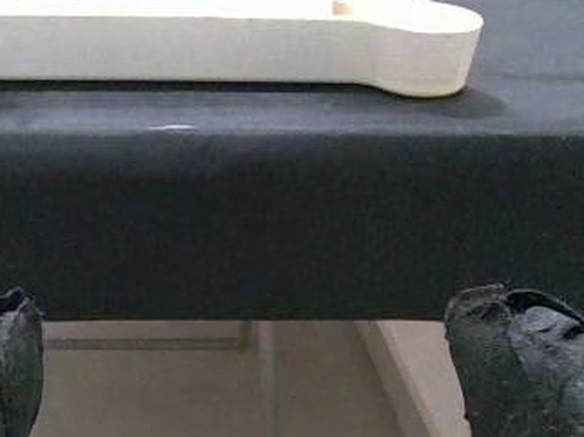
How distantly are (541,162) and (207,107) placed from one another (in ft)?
0.502

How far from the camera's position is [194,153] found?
33.2 cm

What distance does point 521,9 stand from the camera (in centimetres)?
57.7

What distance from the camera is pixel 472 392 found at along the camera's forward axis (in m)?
0.099

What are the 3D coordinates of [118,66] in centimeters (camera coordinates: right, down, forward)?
(-9.0, -7.9, 37.2)

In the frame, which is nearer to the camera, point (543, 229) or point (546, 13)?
point (543, 229)

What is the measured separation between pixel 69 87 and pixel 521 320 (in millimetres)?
319

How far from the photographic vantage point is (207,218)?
339 millimetres

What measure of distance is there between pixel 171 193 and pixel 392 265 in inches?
4.31

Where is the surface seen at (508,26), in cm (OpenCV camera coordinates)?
(14.5, -13.1, 53.1)

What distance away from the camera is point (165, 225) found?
13.31 inches

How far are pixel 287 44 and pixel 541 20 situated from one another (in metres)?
0.249

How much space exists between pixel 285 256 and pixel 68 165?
0.110 meters

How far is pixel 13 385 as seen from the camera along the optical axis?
8.7cm

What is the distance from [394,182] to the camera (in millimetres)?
343

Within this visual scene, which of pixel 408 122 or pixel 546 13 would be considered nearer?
pixel 408 122

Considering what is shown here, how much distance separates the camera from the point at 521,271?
0.358 meters

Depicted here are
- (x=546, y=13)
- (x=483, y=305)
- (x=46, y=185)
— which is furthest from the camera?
(x=546, y=13)

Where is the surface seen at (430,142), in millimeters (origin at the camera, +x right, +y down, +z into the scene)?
(60, -34, 339)

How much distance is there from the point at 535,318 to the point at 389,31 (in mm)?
299

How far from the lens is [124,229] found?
13.25 inches

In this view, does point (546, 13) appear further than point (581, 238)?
Yes

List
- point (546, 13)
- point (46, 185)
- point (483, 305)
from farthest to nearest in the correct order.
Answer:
1. point (546, 13)
2. point (46, 185)
3. point (483, 305)
